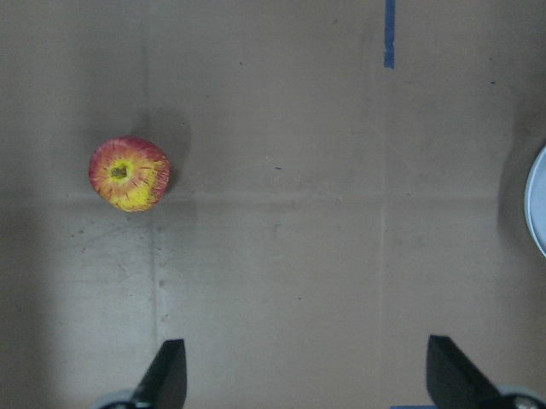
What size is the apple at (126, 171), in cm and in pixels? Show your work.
True size: about 6.9 cm
Endpoints: (93, 155), (164, 190)
Apparent size = sqrt((164 - 93)^2 + (190 - 155)^2) = 79 px
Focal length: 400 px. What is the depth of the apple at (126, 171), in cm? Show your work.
Depth = focal length * true size / apparent size = 400 * 6.9 / 79 = 34.9 cm
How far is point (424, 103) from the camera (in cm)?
40.9
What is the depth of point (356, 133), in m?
0.411
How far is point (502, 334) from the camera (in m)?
0.434
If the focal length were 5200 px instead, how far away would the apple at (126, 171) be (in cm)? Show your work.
Depth = focal length * true size / apparent size = 5200 * 6.9 / 79 = 454.2 cm
